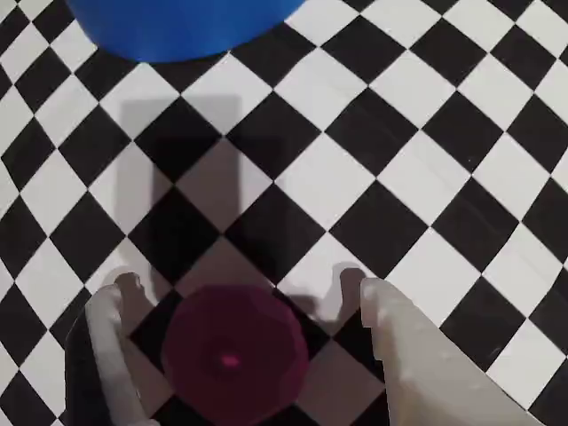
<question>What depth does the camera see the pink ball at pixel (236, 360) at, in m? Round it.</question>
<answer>about 0.09 metres</answer>
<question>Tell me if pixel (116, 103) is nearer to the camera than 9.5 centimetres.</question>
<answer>no</answer>
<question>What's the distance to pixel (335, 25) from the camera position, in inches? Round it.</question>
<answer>about 6 inches</answer>
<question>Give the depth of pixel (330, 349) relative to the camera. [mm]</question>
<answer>about 123 millimetres</answer>
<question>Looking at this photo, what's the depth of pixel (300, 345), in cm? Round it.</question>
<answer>about 10 centimetres</answer>
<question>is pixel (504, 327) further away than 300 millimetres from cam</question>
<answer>no</answer>
